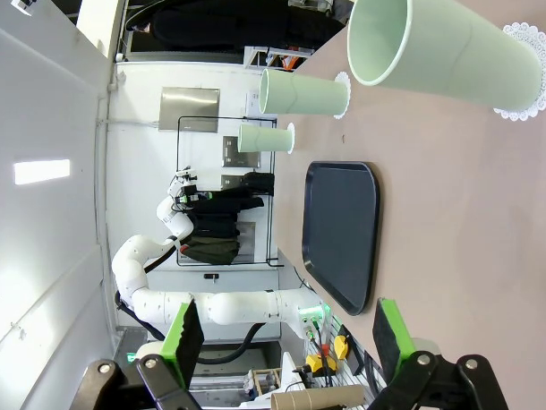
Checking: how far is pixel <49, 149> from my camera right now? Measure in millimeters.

2363 mm

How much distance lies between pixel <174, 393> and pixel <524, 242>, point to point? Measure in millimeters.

289 mm

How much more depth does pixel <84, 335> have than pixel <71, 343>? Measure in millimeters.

417 mm

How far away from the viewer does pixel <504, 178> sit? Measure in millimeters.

249 mm

